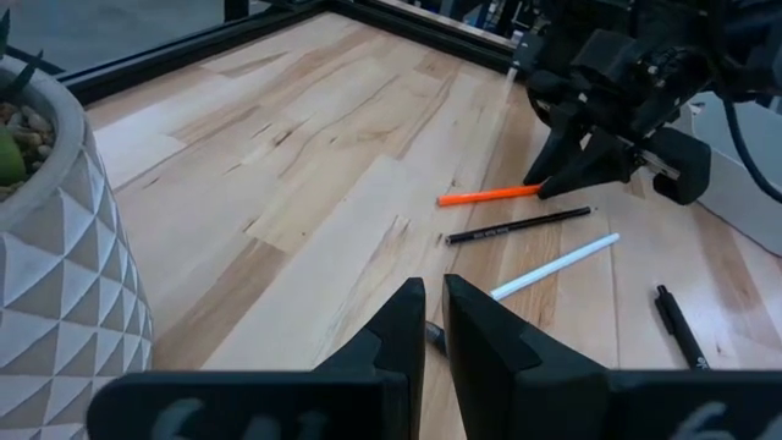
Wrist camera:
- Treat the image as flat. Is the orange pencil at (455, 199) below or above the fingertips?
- The orange pencil at (455, 199) appears above the fingertips in the image.
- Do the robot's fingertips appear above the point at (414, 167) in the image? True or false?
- False.
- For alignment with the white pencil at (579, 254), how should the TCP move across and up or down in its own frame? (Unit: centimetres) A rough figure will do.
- To line the gripper up with the white pencil at (579, 254) in its own frame, it should move 14 centimetres right and 8 centimetres down.
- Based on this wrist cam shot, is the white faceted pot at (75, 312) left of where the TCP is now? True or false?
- true
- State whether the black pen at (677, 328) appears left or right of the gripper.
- Right, no doubt.
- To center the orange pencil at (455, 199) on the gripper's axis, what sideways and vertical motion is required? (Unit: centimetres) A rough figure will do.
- The sideways and vertical offset from the gripper's axis to the orange pencil at (455, 199) is 4 centimetres right and 4 centimetres down.
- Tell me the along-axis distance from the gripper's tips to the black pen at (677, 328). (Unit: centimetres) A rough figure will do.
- Estimated 14 centimetres.
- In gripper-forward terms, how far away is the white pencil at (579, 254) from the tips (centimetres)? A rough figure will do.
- Roughly 20 centimetres.
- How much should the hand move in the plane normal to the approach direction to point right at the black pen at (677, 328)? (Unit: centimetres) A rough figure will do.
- To center the black pen at (677, 328) on the tool axis, the gripper moves 19 centimetres right and 11 centimetres down.
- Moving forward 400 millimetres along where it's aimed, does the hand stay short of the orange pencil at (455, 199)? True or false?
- false
